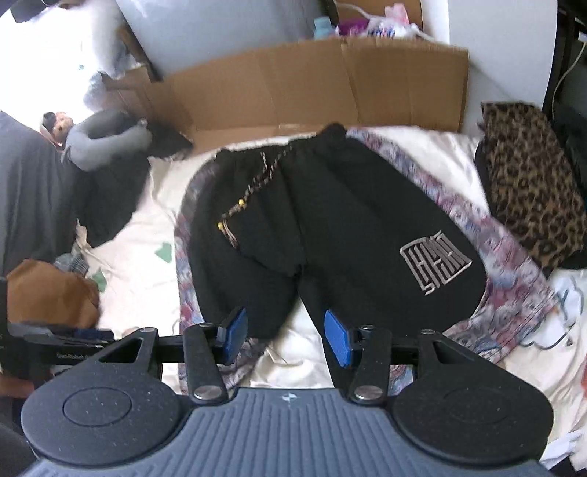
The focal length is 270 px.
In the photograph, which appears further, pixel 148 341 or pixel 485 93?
pixel 485 93

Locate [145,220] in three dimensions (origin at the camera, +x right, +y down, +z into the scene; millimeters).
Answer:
(-326, -69, 545)

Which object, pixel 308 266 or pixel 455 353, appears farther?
pixel 308 266

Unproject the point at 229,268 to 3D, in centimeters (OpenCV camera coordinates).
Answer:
(-9.9, 2.7, 42.0)

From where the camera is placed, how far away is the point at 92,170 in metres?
0.567

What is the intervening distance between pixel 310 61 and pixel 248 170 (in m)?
0.258

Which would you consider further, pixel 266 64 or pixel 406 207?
pixel 266 64

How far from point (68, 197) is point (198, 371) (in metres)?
0.817

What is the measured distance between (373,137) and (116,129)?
30.39 inches

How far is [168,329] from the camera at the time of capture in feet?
1.335

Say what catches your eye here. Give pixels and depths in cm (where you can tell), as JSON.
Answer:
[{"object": "grey neck pillow", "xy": [106, 139], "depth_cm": 57.9}, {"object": "brown garment", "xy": [51, 297]}, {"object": "flattened cardboard sheet", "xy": [312, 87], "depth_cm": 50.5}, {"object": "grey logo", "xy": [433, 264], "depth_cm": 32.6}, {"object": "bear-print cloth", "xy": [514, 278], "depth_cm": 26.6}]

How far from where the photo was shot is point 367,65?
397 mm

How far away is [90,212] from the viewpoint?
586 mm

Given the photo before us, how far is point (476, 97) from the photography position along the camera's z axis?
0.377 meters

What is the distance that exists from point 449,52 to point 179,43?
60.9cm

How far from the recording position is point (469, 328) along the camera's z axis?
264 millimetres

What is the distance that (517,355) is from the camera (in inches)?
9.27

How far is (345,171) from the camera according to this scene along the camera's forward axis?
44.3cm
